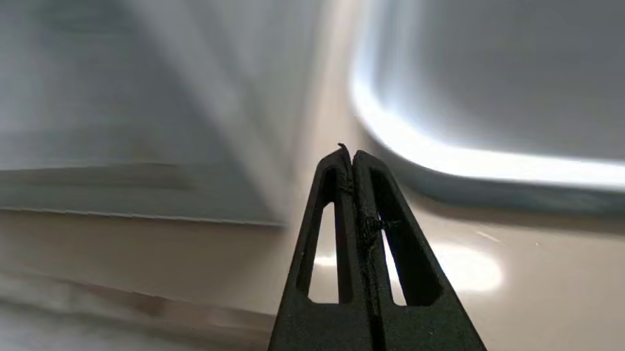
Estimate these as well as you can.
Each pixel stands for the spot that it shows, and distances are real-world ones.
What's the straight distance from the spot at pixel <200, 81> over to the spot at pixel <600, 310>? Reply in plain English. 34.0cm
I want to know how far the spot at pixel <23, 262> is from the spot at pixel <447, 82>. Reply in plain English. About 49.1cm.
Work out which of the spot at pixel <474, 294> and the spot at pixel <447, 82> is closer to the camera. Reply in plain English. The spot at pixel <474, 294> is nearer the lens.
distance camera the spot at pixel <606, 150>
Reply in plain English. That's 41.4cm.
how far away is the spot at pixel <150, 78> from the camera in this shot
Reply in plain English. Approximately 25.5cm.
